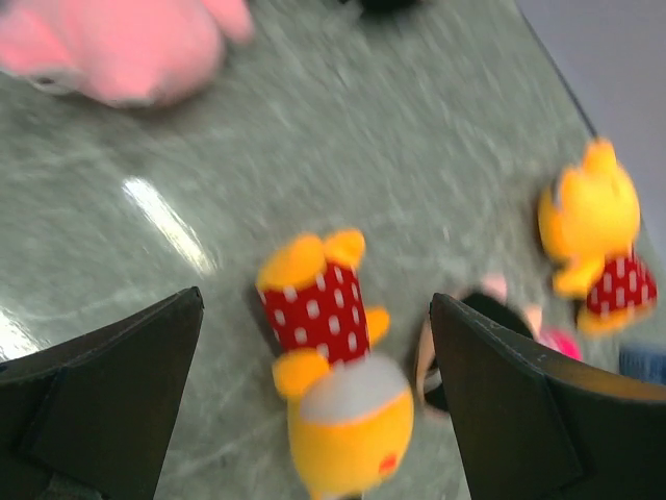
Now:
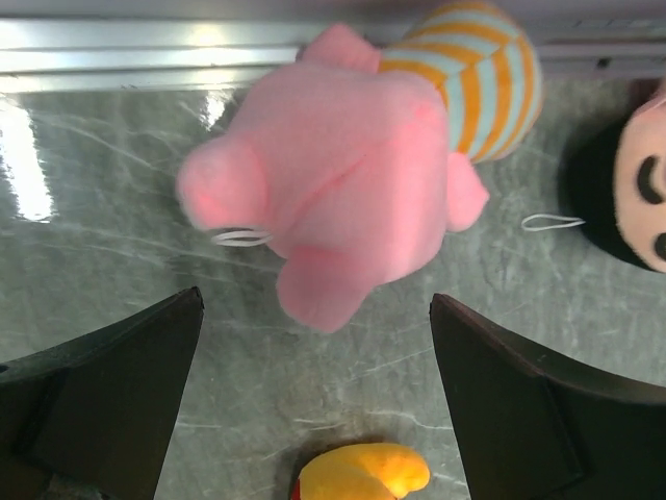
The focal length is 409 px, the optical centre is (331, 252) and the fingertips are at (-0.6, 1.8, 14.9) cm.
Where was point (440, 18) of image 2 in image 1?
out of view
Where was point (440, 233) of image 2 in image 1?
[210, 29]
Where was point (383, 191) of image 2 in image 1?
out of view
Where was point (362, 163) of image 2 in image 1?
out of view
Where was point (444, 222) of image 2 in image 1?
[208, 16]
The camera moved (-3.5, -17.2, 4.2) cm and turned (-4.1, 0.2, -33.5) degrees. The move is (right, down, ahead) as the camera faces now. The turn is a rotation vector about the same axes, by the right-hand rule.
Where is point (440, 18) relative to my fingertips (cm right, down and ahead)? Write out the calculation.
In image 1: out of view, so can't triangulate
Depth by eye ≈ 19.6 cm
Right of the camera ≈ 5.3 cm
Down from the camera ≈ -11.4 cm
From the fingertips = (right, down, depth) - fingertips = (5.3, -11.4, 19.6) - (-0.6, 1.8, 14.9) = (5.9, -13.2, 4.7) cm
Between the fingers? no
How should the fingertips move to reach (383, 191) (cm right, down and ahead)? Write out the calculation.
In image 1: out of view, so can't triangulate
Depth by eye ≈ 16.3 cm
Right of the camera = (x - centre x) * depth / focal length = (383 - 331) * 16.3 / 409 = 2.1 cm
Down from the camera = (y - centre y) * depth / focal length = (191 - 252) * 16.3 / 409 = -2.4 cm
From the fingertips = (right, down, depth) - fingertips = (2.1, -2.4, 16.3) - (-0.6, 1.8, 14.9) = (2.7, -4.2, 1.4) cm
Between the fingers? no
